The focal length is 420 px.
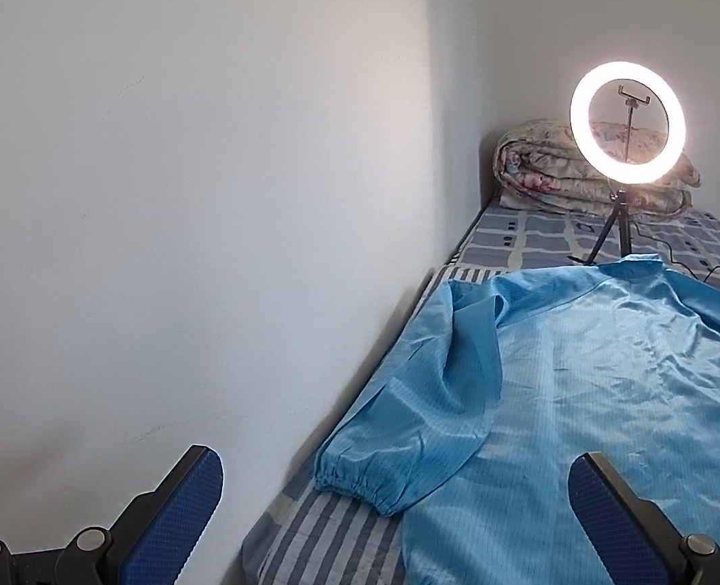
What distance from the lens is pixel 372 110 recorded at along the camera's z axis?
555mm

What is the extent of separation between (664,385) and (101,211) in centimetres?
66.3

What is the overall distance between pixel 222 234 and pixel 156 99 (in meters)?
0.125

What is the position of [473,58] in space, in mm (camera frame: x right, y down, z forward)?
(335, -747, 1134)

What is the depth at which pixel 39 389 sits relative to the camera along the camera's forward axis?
18.1 centimetres

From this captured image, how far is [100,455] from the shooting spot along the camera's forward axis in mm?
221

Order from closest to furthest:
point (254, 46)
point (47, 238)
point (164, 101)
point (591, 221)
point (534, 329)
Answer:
point (47, 238) < point (164, 101) < point (254, 46) < point (534, 329) < point (591, 221)

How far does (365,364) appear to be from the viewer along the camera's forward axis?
24.84 inches

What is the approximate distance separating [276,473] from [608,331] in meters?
0.559

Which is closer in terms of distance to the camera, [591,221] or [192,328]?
[192,328]

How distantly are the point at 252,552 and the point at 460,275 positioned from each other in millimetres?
670

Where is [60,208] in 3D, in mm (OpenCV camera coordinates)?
(-170, -52, 189)

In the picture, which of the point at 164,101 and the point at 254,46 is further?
the point at 254,46

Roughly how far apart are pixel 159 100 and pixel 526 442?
0.475 meters

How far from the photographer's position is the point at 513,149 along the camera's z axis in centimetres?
133.3

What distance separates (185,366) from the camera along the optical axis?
298mm

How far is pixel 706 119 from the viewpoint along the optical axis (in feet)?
4.003

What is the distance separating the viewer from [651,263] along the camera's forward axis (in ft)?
2.298

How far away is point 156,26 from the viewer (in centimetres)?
21.9

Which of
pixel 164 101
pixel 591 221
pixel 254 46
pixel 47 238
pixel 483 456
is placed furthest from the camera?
pixel 591 221

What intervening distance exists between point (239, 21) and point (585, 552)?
559mm

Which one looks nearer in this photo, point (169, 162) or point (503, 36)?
point (169, 162)

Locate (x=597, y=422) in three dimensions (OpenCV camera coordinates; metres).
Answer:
(0.290, 0.154, 0.435)
